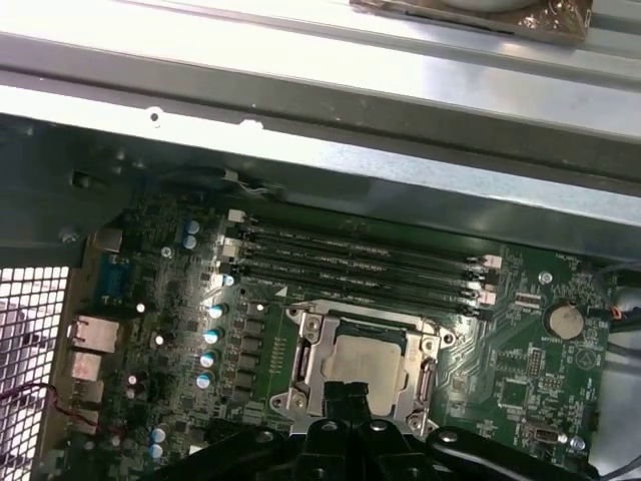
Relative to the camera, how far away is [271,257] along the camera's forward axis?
0.24m

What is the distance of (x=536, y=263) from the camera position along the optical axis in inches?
9.42

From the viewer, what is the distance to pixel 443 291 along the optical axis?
0.24 meters

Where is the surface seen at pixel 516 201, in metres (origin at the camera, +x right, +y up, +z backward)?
(0.046, 0.010, -0.092)

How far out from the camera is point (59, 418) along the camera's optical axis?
214 mm

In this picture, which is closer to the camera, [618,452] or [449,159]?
[449,159]

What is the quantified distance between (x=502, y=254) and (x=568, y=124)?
10.7cm

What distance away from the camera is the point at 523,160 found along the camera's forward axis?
0.301 feet

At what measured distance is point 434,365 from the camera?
0.761ft

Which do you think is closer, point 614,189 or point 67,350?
point 614,189

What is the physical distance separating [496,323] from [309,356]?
11.3 cm

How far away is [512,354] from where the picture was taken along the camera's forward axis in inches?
9.35

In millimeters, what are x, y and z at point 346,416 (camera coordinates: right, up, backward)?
(9, -55, -126)

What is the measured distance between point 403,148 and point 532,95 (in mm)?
229

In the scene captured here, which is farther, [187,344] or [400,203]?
[187,344]

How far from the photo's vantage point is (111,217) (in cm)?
19.1
